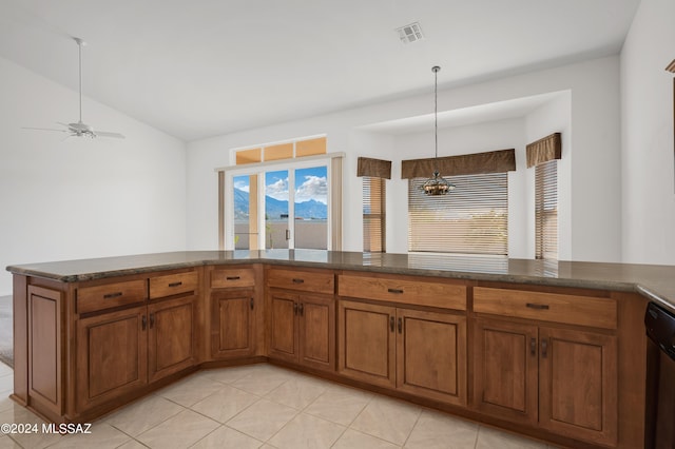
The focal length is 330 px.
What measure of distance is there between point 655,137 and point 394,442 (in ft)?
9.81

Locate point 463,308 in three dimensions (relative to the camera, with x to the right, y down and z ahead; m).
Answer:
(0.72, 0.48, 1.86)

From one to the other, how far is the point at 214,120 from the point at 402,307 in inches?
211

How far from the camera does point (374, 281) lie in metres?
2.14

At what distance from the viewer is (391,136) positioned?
18.5ft

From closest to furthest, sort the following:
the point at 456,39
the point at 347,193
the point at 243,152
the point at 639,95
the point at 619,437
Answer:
the point at 619,437 < the point at 639,95 < the point at 456,39 < the point at 347,193 < the point at 243,152

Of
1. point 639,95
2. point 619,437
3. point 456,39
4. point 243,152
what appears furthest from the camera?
point 243,152

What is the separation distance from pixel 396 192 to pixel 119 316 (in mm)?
4536

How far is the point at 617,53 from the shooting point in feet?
11.5

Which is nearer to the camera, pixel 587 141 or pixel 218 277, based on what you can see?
pixel 218 277

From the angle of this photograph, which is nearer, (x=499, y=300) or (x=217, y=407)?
(x=499, y=300)

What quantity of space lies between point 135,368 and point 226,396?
60 centimetres

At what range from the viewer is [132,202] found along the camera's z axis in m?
6.36

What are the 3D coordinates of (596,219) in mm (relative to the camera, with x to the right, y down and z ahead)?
(2897, -53, 3656)

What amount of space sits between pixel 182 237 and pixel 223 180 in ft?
5.55

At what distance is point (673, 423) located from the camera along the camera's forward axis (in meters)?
1.05

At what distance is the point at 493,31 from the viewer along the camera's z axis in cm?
329

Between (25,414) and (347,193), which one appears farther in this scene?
(347,193)

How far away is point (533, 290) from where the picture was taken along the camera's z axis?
5.50ft

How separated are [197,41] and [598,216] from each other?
5.05m

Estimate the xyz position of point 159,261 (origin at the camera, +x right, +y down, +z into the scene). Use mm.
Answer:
(-1266, 267, 2328)

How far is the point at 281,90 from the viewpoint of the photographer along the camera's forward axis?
4.79 metres

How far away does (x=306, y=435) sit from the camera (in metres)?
1.81
